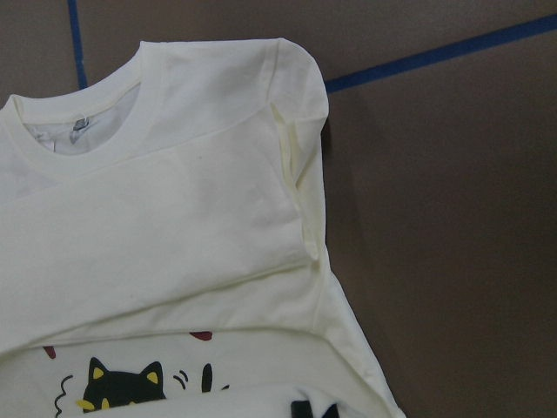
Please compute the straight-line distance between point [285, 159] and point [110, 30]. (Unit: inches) My estimate is 8.6 in.
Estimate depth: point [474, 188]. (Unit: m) 0.274 m.
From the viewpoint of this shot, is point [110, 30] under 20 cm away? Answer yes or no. No
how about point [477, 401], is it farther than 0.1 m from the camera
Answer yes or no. Yes
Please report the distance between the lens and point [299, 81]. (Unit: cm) It's 31.4 cm away.
